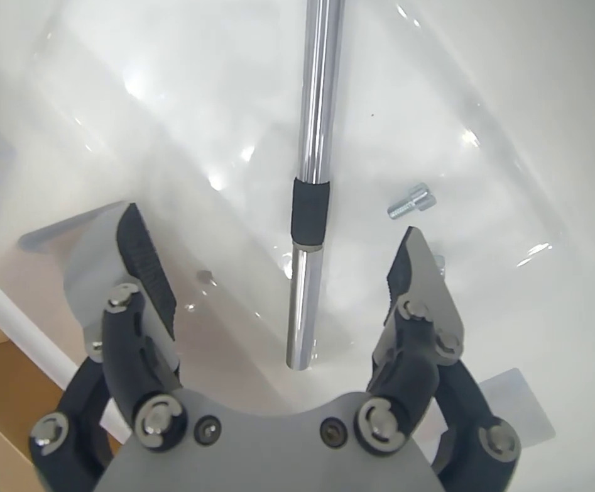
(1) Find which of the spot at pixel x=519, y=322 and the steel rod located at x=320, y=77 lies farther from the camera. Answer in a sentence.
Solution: It would be the spot at pixel x=519, y=322.
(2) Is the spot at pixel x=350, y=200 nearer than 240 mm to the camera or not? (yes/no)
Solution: Yes.
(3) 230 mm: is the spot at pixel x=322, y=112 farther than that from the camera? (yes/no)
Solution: No.
